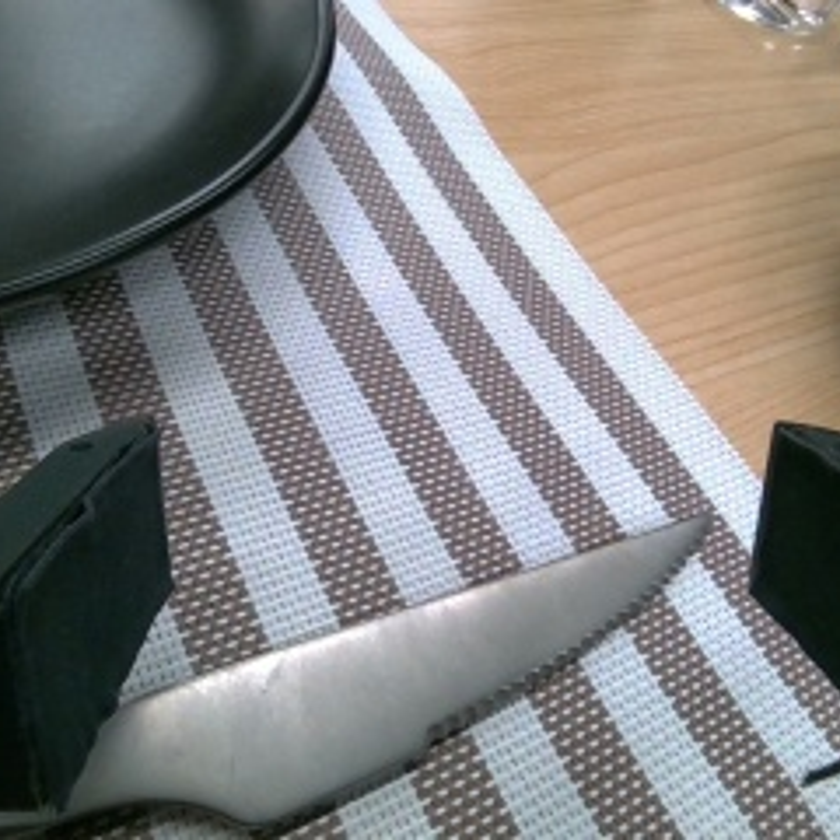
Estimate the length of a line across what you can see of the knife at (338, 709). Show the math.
Real size ≈ 2.1 cm
Edge pixels: (317, 643), (364, 786)
Apparent size = √((364 - 317)² + (786 - 643)²) = 151 px
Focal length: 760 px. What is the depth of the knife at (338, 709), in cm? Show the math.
Distance = focal length · real size / apparent size = 760 · 2.1 / 151 = 10.6 cm
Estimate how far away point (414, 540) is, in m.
0.130
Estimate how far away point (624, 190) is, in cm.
20.8
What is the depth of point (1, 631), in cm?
6.2
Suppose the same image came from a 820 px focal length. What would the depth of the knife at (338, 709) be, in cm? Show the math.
Distance = focal length · real size / apparent size = 820 · 2.1 / 151 = 11.4 cm
